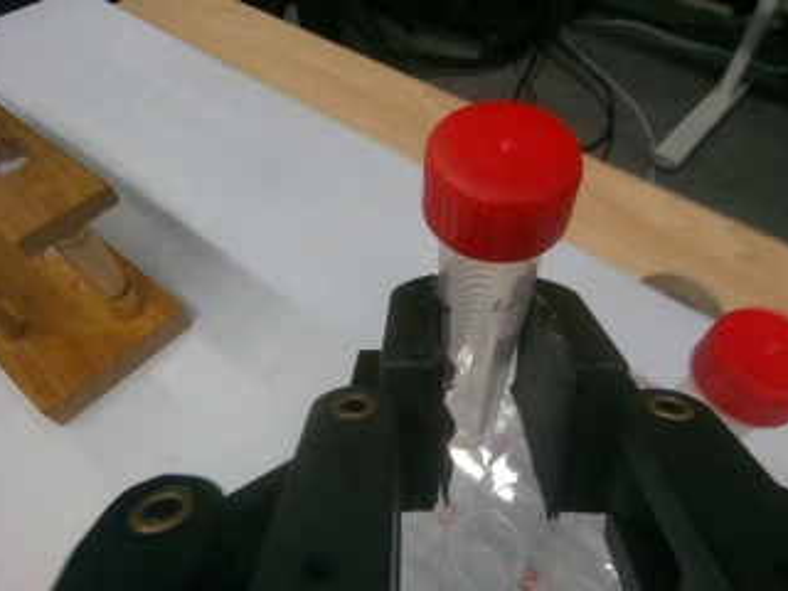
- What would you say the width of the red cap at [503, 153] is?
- approx. 0.6 inches
